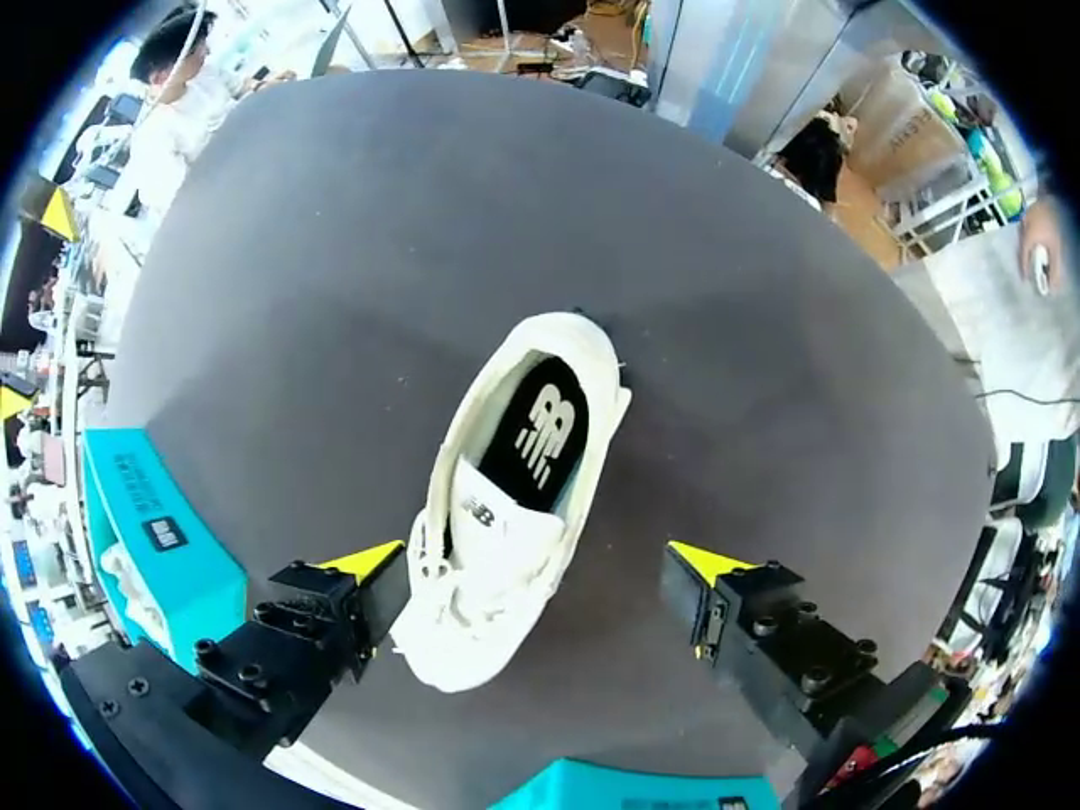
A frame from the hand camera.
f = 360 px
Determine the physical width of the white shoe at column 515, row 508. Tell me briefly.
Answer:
About 8.0 cm, judging by the image.
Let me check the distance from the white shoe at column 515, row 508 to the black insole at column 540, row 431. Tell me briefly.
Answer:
Estimated: 7.5 cm.
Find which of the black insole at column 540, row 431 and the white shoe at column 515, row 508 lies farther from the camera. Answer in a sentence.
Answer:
The black insole is deeper.
